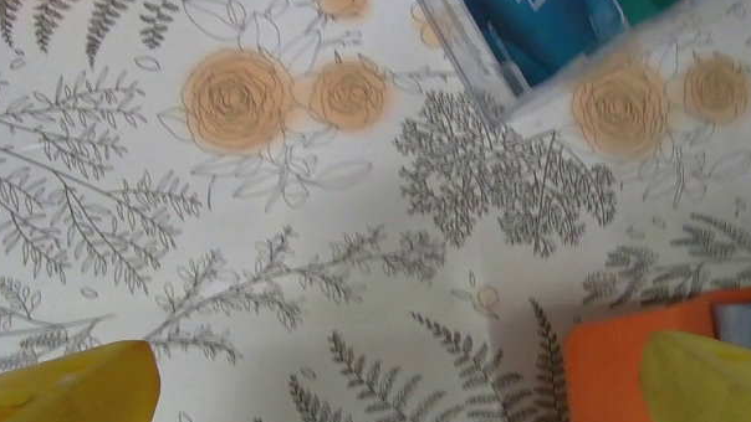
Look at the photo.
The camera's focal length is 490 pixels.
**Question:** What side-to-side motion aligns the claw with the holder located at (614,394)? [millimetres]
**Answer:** right: 69 mm

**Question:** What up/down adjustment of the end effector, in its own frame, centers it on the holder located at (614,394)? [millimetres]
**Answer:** down: 53 mm

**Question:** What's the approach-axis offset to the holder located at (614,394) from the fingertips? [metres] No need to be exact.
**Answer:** 0.04 m

